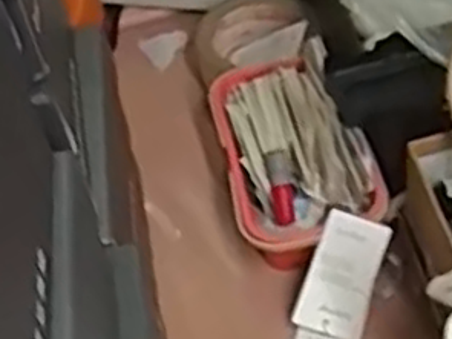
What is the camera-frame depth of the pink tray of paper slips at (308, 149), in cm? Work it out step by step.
Edges: (225, 71), (316, 245)
Actual size parallel to the image plane ~ 14.2 cm
Size in the image = sqrt((316 - 225)**2 + (245 - 71)**2) = 196 px
Focal length ~ 970 px
Depth = focal length * actual size / size in the image = 970 * 14.2 / 196 = 70.3 cm
